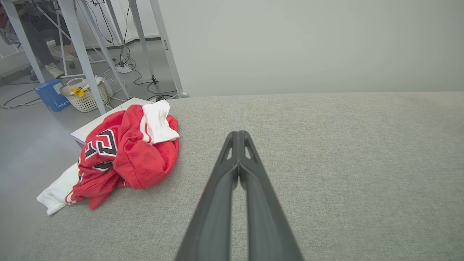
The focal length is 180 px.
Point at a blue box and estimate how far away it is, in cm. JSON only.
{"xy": [57, 102], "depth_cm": 107.9}
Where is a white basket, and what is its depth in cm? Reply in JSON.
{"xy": [84, 103], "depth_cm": 101.5}
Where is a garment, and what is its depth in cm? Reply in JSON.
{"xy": [129, 153], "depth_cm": 19.6}
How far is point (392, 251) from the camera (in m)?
0.161
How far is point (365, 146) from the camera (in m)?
0.259
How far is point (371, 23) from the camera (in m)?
0.470
